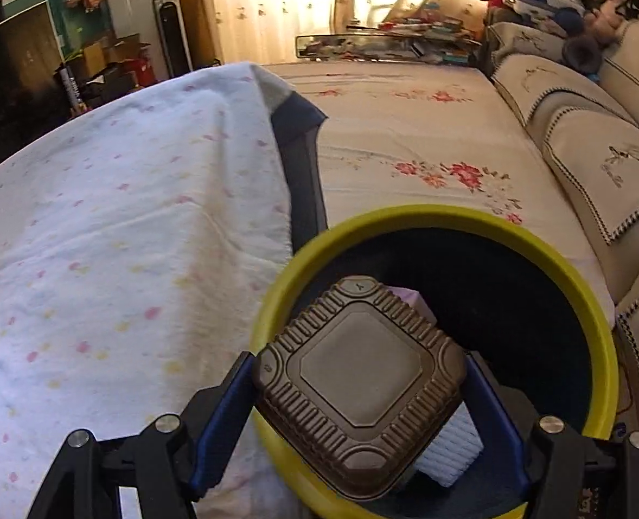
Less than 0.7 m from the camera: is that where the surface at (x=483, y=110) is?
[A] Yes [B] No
B
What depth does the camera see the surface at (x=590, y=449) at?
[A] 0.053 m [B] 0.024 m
A
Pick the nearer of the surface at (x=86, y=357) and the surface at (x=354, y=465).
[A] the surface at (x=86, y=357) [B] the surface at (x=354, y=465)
B
